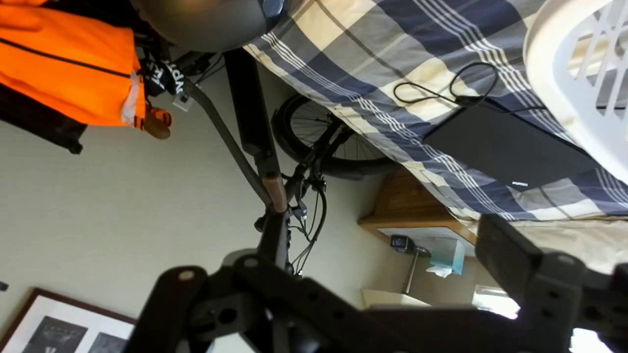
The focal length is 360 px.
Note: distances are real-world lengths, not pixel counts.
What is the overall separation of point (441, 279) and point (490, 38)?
1.71 m

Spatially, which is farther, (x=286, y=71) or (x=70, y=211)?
(x=70, y=211)

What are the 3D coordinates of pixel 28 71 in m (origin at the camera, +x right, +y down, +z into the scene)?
(-0.680, -0.253, 0.851)

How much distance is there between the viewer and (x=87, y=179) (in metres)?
1.39

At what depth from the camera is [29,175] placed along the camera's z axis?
50.57 inches

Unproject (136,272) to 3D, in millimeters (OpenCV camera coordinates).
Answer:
(-727, 379, 1453)

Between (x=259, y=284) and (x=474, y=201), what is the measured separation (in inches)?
48.87

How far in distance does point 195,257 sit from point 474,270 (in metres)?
1.40

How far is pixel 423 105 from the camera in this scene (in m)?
0.84

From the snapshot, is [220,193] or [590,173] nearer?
[590,173]

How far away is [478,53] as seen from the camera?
654 mm

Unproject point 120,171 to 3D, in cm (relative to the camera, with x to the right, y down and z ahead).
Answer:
(-79.1, -3.1, 145.3)

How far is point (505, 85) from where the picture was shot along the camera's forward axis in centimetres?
70.3

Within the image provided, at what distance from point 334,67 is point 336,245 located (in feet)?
4.65

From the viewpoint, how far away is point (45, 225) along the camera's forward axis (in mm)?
1301

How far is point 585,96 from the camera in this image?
1.258 feet

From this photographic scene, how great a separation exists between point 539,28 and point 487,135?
57.2 cm

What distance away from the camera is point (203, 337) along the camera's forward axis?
0.365ft

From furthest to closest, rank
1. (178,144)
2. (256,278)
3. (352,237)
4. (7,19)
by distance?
(352,237)
(178,144)
(7,19)
(256,278)

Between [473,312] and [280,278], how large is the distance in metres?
0.05

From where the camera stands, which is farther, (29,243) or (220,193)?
(220,193)

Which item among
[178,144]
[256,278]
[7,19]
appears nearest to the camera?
[256,278]

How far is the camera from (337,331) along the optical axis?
79mm
